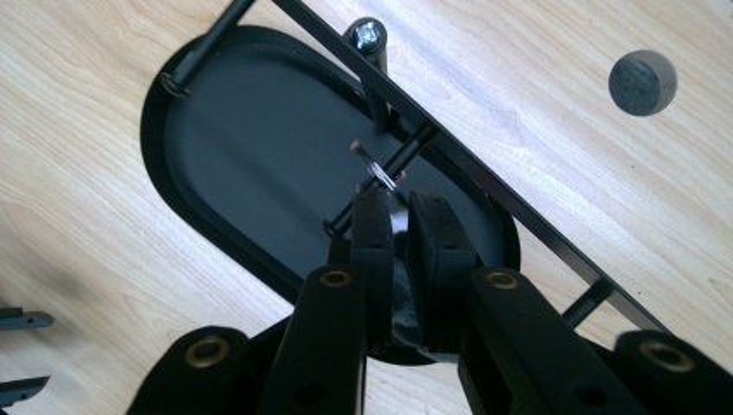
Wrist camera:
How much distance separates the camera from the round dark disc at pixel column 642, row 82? 10.9 in
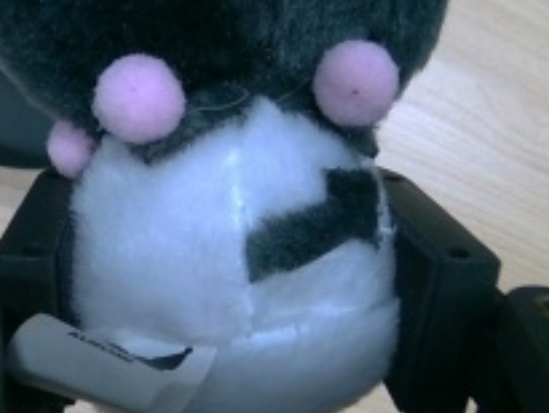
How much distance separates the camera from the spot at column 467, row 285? 3.1 in
